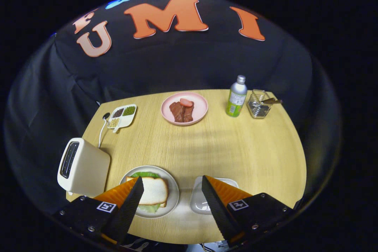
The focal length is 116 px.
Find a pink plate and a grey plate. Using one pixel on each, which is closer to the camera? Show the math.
Pink plate: pixel (201, 106), depth ≈ 49.4 cm
Grey plate: pixel (173, 184), depth ≈ 31.0 cm
Comparison: 31.0 < 49.4
Answer: grey plate
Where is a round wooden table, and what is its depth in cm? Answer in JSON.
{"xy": [225, 148], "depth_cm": 35.9}
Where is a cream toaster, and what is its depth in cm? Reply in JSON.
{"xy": [83, 167], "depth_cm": 26.5}
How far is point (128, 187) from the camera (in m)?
0.112
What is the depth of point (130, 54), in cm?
48.0
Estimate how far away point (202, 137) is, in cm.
40.7
